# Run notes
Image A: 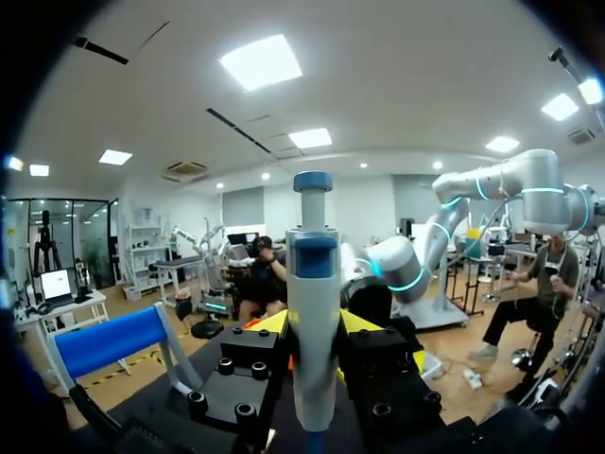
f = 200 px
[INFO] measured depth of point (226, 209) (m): 5.36
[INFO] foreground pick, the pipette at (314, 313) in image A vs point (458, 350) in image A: pipette at (314, 313) in image A
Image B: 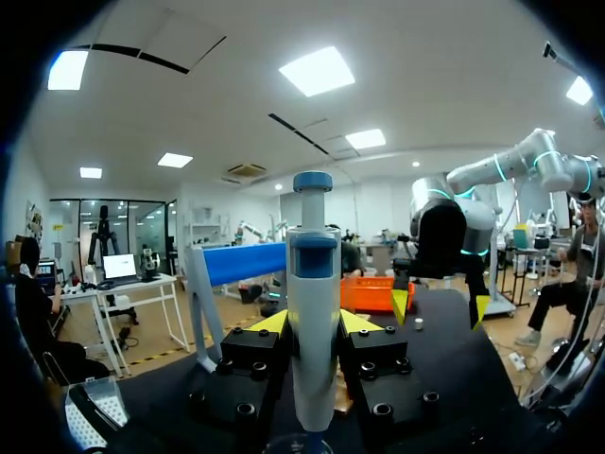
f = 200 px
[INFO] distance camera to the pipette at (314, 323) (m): 0.09
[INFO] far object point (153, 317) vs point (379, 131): point (379, 131)
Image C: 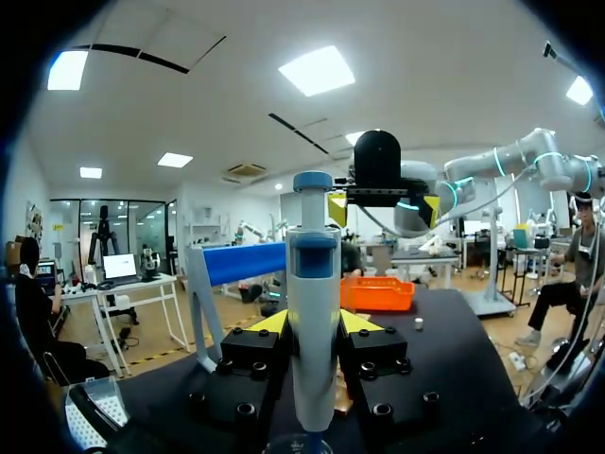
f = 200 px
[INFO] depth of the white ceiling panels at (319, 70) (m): 1.41
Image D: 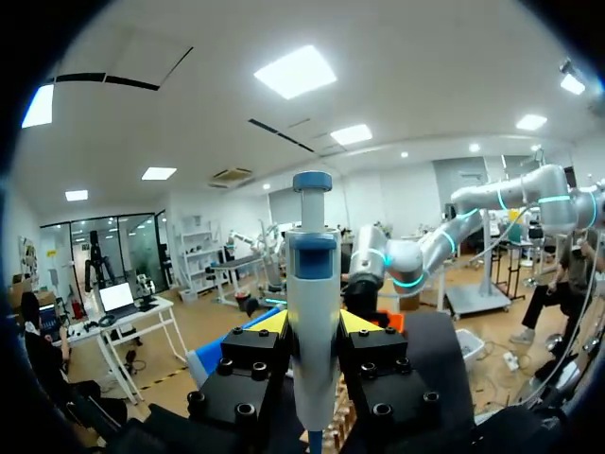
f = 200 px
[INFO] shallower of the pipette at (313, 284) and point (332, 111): pipette at (313, 284)
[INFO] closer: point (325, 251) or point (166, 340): point (325, 251)
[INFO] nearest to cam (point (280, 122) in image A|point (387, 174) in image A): point (280, 122) in image A
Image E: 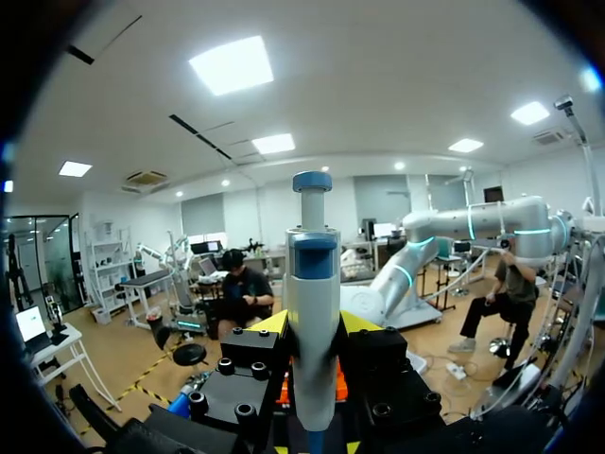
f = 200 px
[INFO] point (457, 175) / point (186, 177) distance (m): 7.99
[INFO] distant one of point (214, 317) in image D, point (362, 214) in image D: point (362, 214) in image D
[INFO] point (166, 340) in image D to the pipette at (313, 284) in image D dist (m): 3.05
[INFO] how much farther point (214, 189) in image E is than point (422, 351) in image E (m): 3.33
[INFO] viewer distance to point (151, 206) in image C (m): 4.34
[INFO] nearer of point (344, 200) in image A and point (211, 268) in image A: point (211, 268) in image A
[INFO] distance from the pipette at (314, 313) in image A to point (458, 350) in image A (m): 2.05
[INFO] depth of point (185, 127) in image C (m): 2.07
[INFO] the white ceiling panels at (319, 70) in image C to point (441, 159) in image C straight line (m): 3.61
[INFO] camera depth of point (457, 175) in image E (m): 5.43
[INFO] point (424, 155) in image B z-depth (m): 3.49
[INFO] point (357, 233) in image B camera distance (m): 5.53
